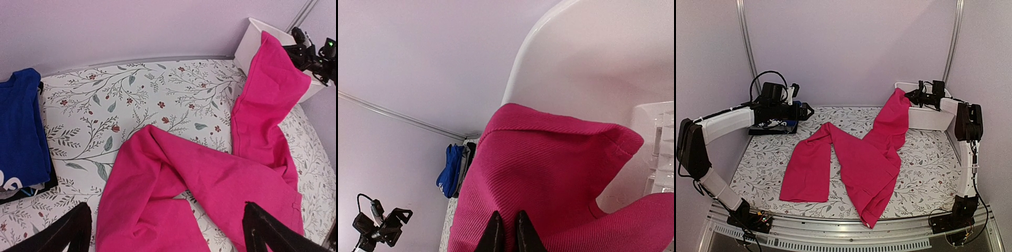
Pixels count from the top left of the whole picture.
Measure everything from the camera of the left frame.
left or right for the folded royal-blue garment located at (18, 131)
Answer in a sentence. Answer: For alignment with the folded royal-blue garment located at (18, 131), the direction of travel is left.
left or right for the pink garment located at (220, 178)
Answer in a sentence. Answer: For alignment with the pink garment located at (220, 178), the direction of travel is right.
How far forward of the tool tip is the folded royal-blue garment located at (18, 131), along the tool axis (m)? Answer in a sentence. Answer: The remaining forward travel before the fingers are even with the folded royal-blue garment located at (18, 131) is 0.114 m.
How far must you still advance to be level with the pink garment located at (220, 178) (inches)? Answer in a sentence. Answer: For the fingertips to be even with the pink garment located at (220, 178), the arm must advance 6.3 in.
